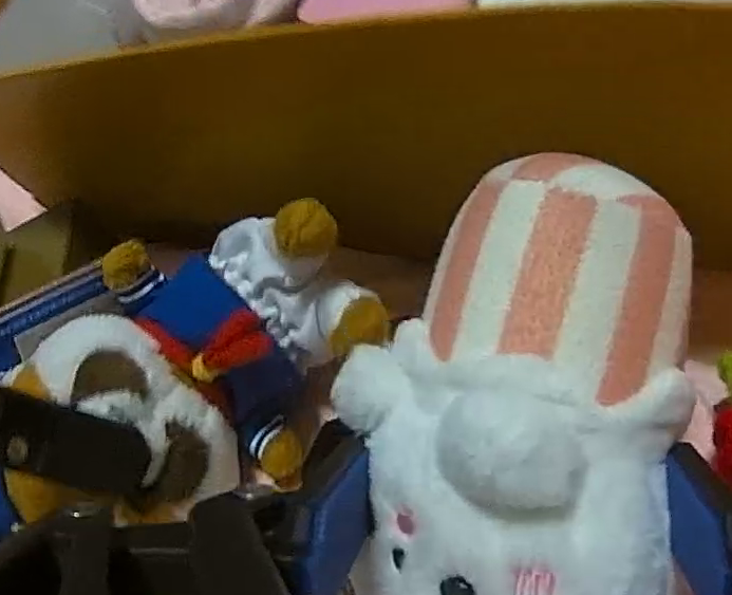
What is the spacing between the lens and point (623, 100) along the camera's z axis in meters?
0.17

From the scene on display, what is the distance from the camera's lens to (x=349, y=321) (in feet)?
0.68

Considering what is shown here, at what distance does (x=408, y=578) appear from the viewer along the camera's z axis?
0.397 ft

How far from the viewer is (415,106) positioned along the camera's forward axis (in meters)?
0.19

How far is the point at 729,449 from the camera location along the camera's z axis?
172mm

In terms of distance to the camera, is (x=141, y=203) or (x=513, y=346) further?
(x=141, y=203)

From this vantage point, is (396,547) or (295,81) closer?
(396,547)

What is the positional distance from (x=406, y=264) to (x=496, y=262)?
0.13 meters

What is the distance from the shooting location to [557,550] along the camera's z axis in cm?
11.1

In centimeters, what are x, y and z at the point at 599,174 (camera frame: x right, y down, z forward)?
(4.1, -2.2, 13.6)

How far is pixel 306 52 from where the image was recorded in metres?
0.18

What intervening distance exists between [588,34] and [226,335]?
112 mm

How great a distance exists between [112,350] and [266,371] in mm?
40

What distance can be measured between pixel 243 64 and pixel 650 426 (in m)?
0.13

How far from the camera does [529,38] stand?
0.510 ft

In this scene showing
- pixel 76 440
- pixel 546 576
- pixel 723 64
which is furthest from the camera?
pixel 76 440

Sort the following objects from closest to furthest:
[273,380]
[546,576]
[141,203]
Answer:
[546,576], [273,380], [141,203]

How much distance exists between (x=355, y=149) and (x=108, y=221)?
0.434 ft

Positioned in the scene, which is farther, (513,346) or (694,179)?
(694,179)

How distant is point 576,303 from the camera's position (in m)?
0.13

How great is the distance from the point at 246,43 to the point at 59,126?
0.10m

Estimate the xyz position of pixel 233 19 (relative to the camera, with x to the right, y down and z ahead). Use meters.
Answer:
(-0.058, -0.113, 0.311)

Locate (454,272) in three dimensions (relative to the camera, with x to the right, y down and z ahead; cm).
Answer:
(1.6, -0.4, 13.9)
